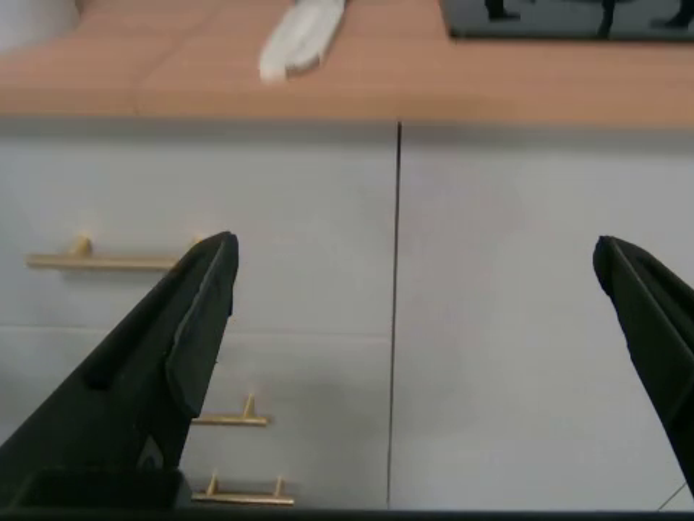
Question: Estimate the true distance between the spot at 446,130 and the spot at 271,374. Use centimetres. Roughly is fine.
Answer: ~36 centimetres

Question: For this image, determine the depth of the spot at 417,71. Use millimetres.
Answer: ~299 millimetres

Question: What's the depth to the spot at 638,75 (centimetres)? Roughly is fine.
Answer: ~30 centimetres

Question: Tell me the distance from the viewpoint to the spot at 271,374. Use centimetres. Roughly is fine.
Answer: ~55 centimetres

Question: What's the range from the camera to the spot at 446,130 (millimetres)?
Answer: ~299 millimetres

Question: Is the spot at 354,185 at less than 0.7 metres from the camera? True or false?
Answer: true

